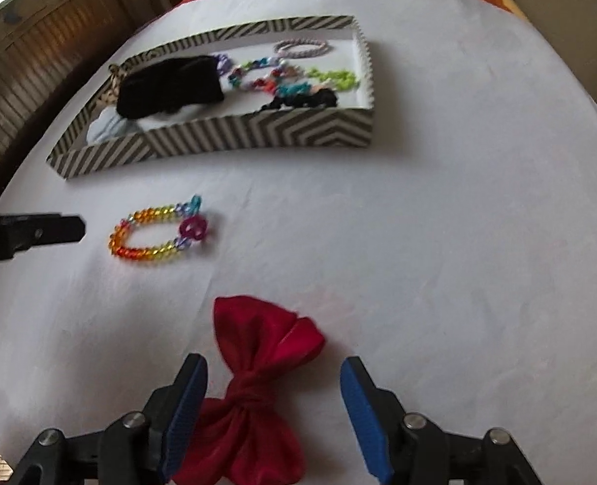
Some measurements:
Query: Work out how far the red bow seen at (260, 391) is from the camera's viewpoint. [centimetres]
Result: 12.7 cm
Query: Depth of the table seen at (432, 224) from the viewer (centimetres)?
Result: 18.0 cm
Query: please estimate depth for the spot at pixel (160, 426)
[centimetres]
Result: 6.4 cm
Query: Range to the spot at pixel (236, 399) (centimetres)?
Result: 12.4 cm
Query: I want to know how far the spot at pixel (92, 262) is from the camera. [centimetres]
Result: 20.1 cm
